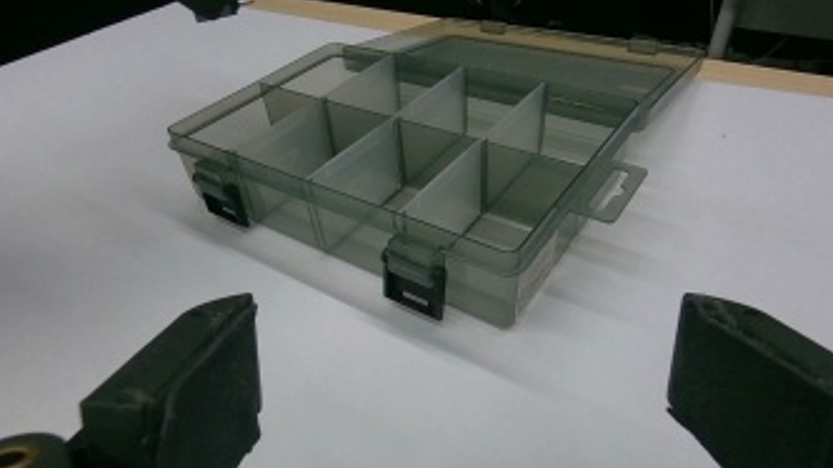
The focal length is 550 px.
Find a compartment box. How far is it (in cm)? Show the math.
Position in the image: (421, 146)
Opposite edges: (170, 136), (634, 191)
Size in the image = √((634 − 170)² + (191 − 136)²) = 467 px
Real size ≈ 21.6 cm
Depth = focal length × real size ÷ size in the image = 550 × 21.6 ÷ 467 = 25.4 cm
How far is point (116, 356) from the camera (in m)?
0.22
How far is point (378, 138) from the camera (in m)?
0.26
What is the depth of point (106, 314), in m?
0.24
